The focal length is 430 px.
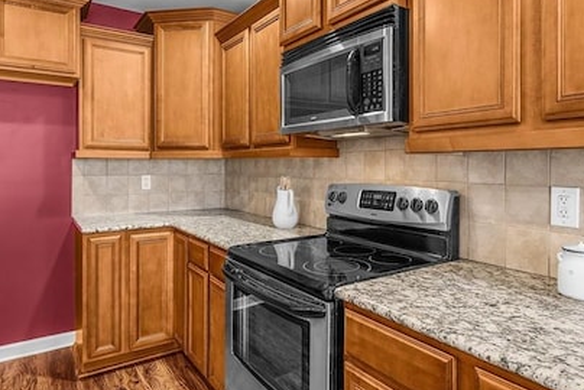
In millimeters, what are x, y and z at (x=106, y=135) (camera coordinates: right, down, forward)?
(-1232, -405, 2893)

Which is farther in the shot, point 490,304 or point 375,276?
point 375,276

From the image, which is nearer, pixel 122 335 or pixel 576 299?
pixel 576 299

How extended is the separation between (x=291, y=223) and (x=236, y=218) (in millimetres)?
567

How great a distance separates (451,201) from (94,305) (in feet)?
6.85

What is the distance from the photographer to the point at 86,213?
3.10 meters

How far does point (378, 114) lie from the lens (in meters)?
1.48

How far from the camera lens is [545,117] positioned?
106 centimetres

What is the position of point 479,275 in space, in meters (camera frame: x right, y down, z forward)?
(0.63, 0.27, 1.41)

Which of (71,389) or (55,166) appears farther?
(55,166)

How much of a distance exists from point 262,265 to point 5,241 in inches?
84.2

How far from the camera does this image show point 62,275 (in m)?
3.10

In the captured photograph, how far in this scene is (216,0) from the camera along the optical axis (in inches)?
118

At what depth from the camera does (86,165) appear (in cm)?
307

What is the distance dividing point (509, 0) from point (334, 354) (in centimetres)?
112

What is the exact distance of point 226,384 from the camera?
6.45 ft

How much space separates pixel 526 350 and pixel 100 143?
8.99ft

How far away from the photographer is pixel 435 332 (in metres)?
0.98

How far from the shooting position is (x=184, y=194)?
3446 mm

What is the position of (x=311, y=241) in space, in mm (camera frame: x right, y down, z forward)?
(98, 224, 2078)

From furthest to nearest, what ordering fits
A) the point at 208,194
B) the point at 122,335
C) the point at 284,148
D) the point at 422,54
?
1. the point at 208,194
2. the point at 122,335
3. the point at 284,148
4. the point at 422,54

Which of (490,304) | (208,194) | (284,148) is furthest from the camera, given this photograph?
(208,194)

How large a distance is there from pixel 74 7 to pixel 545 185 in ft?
9.03
